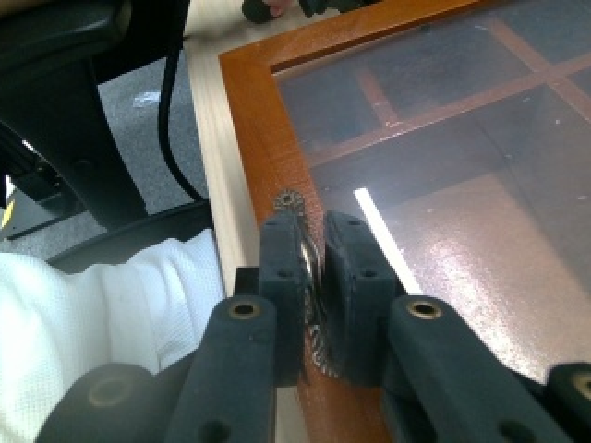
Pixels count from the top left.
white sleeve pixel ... (23,340)
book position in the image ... no book in view
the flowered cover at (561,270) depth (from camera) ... flowered cover not visible
